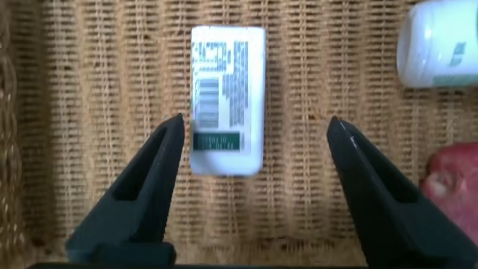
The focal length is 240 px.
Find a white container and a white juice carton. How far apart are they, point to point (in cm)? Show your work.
White container: at (441, 41), depth ≈ 13.1 cm
White juice carton: at (227, 97), depth ≈ 13.2 cm
Offset across the image ≈ 12.1 cm
Depth offset = 13.2 − 13.1 = 0.1 cm
Distance = √(offset across the image² + depth offset²) = √(12.1² + 0.1²) = 12.1 cm
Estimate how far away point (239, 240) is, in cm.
18.2
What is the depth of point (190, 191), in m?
0.179
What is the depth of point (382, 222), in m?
0.079
